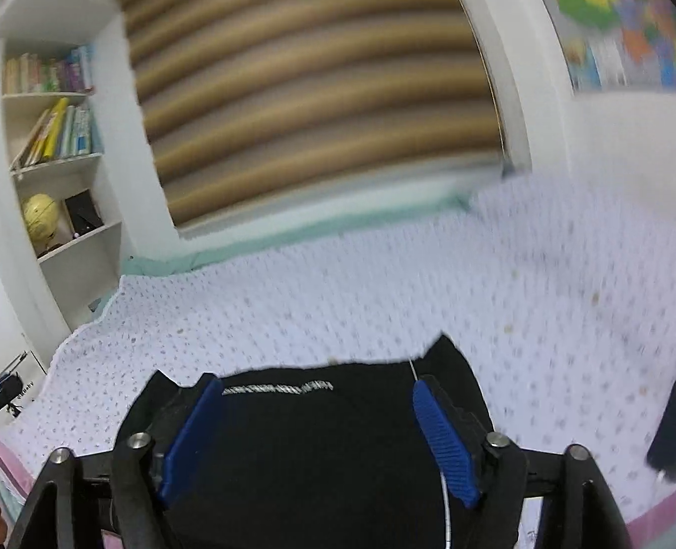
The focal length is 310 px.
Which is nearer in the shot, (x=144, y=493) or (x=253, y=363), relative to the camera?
(x=144, y=493)

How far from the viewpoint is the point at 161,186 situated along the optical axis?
1.157 metres

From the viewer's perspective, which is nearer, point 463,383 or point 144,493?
point 144,493

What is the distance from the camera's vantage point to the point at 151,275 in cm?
125.8

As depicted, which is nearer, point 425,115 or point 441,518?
point 441,518

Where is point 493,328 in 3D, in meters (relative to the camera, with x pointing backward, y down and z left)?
(-0.535, 0.099, -0.306)

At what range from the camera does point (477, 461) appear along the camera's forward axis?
6.4 cm

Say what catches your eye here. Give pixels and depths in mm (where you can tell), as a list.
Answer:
- white flowered cover [519, 289]: 613 mm
- bookshelf [56, 165]

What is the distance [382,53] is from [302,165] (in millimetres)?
562

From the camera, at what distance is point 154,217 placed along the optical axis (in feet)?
4.058

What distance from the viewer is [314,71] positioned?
3.160ft

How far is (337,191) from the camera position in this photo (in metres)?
1.189

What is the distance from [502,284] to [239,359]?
0.639m

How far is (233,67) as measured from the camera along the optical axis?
94.6 centimetres

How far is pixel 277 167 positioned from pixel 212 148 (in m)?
0.282

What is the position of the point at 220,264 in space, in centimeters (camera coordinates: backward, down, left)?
(-120.0, -4.8, 48.2)

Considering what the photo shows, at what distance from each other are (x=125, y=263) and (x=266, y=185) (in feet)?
2.892

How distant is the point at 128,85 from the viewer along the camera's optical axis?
96.3 cm
